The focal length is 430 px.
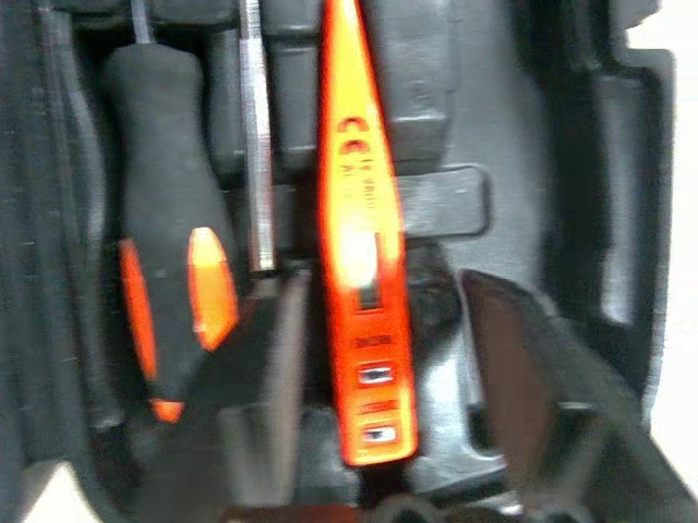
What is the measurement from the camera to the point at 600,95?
0.350 ft

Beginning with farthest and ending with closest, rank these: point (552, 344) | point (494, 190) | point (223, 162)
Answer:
point (494, 190), point (223, 162), point (552, 344)

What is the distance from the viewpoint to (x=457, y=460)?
112mm

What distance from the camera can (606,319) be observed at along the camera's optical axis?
0.378 ft

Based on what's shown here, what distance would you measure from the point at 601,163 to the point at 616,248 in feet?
0.073

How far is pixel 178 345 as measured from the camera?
0.091 metres

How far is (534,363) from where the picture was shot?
6.9cm

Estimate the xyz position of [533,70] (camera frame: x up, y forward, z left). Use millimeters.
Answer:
(53, 116, -51)

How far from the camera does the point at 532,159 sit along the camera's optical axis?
11.9cm

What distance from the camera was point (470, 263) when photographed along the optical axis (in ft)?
0.388

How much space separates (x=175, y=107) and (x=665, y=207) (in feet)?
0.393

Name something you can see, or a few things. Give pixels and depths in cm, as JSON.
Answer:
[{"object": "slim orange tester screwdriver", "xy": [360, 263], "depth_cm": 9.8}]

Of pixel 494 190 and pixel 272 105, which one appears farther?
pixel 494 190

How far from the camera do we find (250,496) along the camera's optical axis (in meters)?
0.064

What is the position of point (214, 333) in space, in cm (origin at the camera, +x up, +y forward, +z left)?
(-1.5, 9.1, 2.8)

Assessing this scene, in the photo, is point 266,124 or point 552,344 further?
point 266,124

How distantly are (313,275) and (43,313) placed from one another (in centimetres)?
5.7

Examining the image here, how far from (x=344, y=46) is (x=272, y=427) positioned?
80mm
